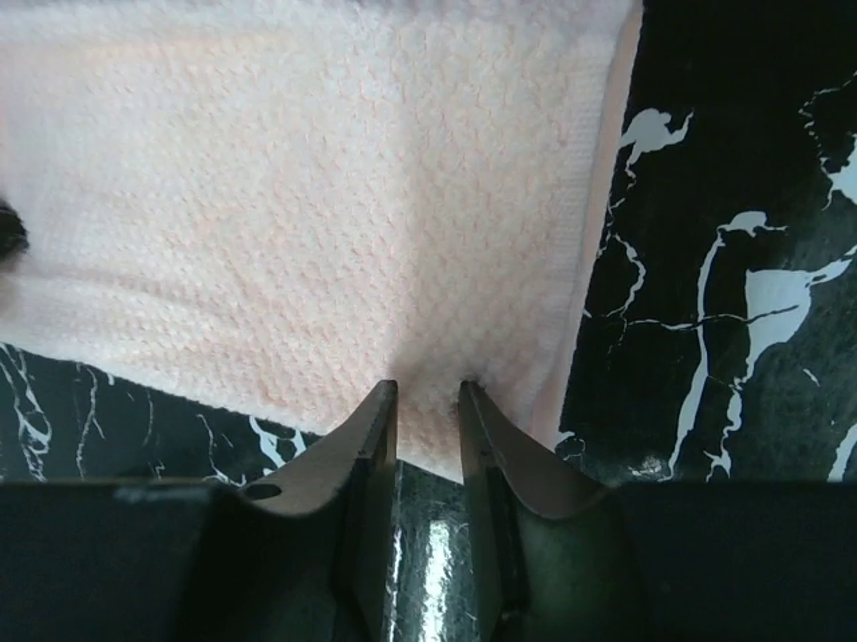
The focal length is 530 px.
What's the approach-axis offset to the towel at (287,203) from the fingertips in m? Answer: Approx. 0.047 meters.
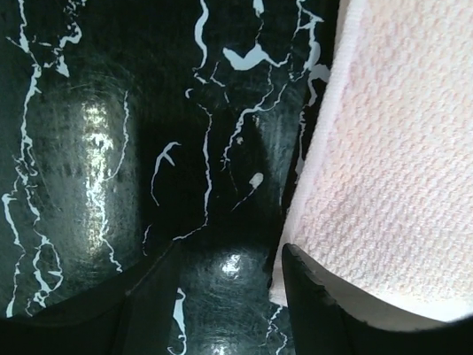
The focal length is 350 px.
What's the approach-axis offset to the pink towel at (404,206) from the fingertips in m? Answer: Approx. 0.020 meters.
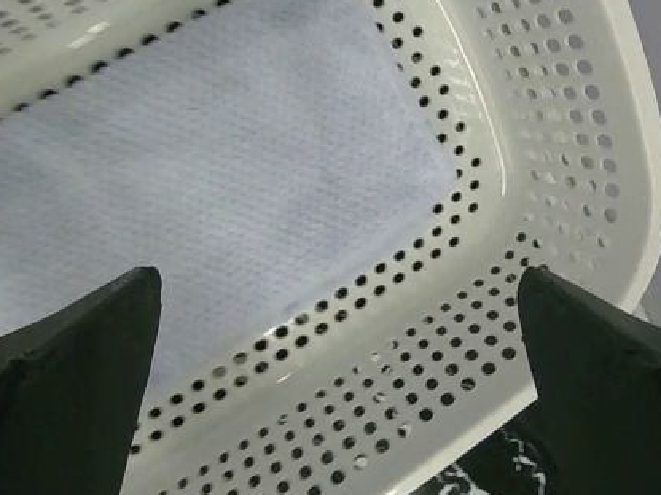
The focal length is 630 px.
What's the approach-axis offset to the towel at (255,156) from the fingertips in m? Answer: Approx. 0.123 meters.
